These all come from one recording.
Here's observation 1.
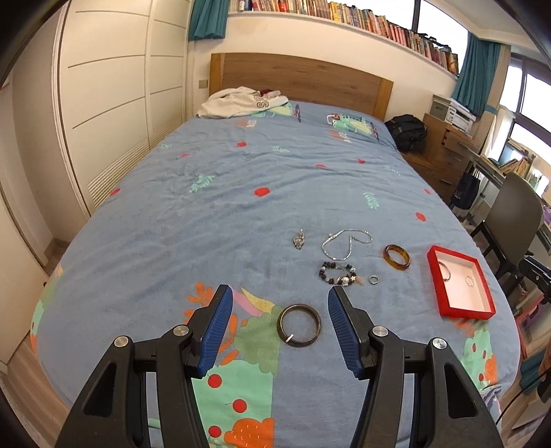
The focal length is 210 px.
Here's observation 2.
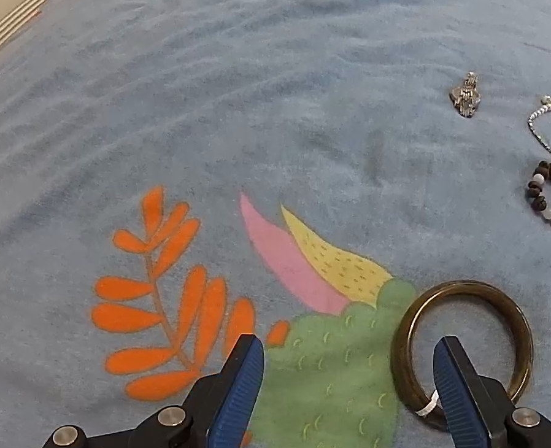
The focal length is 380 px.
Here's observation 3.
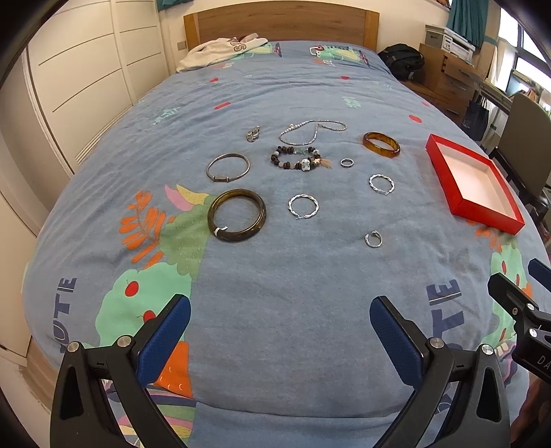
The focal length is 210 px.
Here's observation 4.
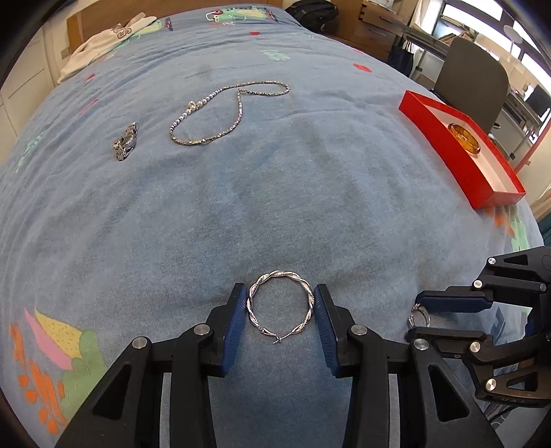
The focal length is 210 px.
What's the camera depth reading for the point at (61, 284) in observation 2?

0.194 m.

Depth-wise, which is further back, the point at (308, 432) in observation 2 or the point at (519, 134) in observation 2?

The point at (519, 134) in observation 2.

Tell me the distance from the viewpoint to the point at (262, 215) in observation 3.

0.258 m.

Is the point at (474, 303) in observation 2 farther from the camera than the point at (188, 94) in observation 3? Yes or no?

No.

